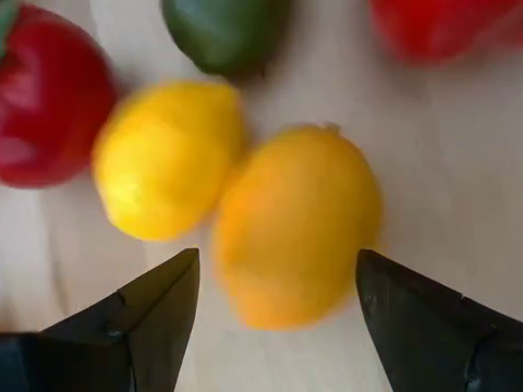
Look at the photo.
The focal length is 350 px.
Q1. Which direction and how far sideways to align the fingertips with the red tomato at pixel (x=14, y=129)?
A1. That's 9.2 cm to the left.

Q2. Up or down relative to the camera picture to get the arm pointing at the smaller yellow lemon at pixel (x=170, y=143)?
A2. Up, in the image.

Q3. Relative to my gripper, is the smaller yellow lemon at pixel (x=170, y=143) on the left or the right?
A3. The smaller yellow lemon at pixel (x=170, y=143)? left.

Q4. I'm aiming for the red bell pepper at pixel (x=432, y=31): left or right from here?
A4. The red bell pepper at pixel (x=432, y=31)? right.

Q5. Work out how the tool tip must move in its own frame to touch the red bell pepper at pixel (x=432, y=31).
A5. It's 4.7 cm to the right, 6.8 cm up and 2.4 cm forward in the gripper's frame.

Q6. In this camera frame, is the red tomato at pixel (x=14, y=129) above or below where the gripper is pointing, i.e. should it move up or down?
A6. It's up.

